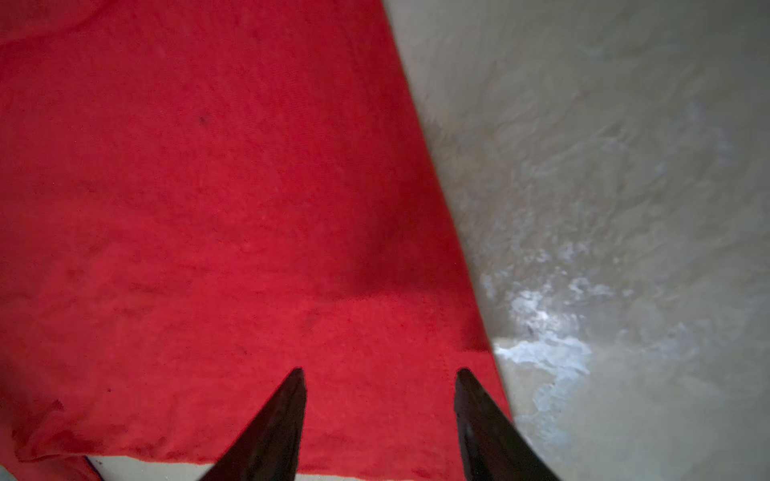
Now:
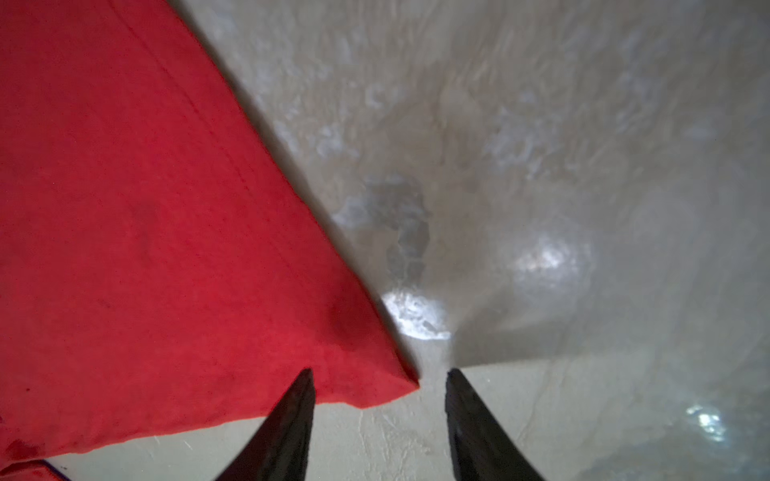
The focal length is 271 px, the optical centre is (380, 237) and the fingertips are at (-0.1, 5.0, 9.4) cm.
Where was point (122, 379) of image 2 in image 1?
[221, 410]
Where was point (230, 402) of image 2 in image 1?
[332, 460]
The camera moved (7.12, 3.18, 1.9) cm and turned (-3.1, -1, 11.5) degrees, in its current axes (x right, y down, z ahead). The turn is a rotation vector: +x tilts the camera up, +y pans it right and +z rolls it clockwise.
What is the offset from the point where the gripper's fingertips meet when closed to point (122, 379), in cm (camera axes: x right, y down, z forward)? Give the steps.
Same point in image 1: (221, 410)
Lens distortion: small
Corrected for the turn = (221, 410) rotated by (3.1, 1, -11.5) degrees = (267, 415)
Shift in x = 267 - 122 = 145 px
Pixels from centre = 267 - 380 = -113 px
Depth = (focal length · move right - pixels from centre · move ahead) / shift = (271 · 7.12 - (-113) · 1.9) / 145 = (1929.52 - (-214.7)) / 145 = 2144.22 / 145 = 14.8 cm
Right of the camera ≈ -14.2 cm
Down from the camera ≈ 7.3 cm
From the fingertips = (right, down, depth) - fingertips = (-14.2, 7.3, 14.8) - (-0.1, 5.0, 9.4) = (-14.1, 2.3, 5.4) cm
Would closing now pinch that exact spot? no
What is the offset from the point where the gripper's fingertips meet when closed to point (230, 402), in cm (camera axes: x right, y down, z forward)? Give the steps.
Same point in image 1: (332, 460)
Lens distortion: small
Corrected for the turn = (332, 460) rotated by (3.1, 1, -11.5) degrees = (381, 441)
Shift in x = 381 - 230 = 151 px
Pixels from centre = 381 - 380 = 1 px
Depth = (focal length · move right - pixels from centre · move ahead) / shift = (271 · 7.12 - 1 · 1.9) / 151 = (1929.52 - 1.9) / 151 = 1927.62 / 151 = 12.8 cm
Right of the camera ≈ -7.1 cm
Down from the camera ≈ 7.3 cm
From the fingertips = (right, down, depth) - fingertips = (-7.1, 7.3, 12.8) - (-0.1, 5.0, 9.4) = (-7.0, 2.3, 3.4) cm
Would closing now pinch that exact spot? no
